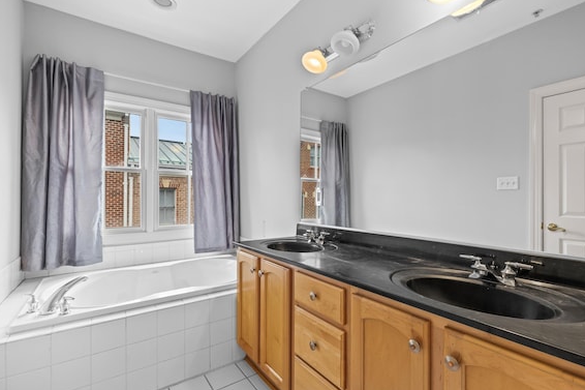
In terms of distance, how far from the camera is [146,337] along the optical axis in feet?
5.76

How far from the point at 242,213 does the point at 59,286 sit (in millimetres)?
1575

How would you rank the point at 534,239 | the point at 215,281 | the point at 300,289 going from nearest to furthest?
the point at 534,239, the point at 300,289, the point at 215,281

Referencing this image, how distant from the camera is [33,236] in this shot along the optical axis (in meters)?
2.24

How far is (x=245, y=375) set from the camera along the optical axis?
1.91 metres

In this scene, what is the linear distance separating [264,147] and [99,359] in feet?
6.31

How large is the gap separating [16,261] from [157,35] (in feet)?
7.09

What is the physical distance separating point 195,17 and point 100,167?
1491 millimetres

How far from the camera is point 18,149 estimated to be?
2.17 meters

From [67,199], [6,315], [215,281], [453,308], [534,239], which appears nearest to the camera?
[453,308]

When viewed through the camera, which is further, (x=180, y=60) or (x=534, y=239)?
(x=180, y=60)

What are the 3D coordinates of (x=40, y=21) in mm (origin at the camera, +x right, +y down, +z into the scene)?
(-1969, -1361, 2386)

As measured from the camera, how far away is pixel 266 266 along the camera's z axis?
1.65 metres

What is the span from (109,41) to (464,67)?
2.85m

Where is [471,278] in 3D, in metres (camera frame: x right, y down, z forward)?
(0.69, 0.32, 1.05)

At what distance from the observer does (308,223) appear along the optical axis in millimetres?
2203

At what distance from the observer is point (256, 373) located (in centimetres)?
191

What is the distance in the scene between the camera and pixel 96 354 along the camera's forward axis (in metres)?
1.62

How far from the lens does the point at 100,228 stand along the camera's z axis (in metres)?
2.51

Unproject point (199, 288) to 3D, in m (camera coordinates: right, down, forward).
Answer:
(-0.64, 0.65, 2.02)

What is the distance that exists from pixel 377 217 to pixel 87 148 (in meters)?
2.40

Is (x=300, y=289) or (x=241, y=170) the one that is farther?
(x=241, y=170)

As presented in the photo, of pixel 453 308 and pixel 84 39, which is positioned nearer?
pixel 453 308
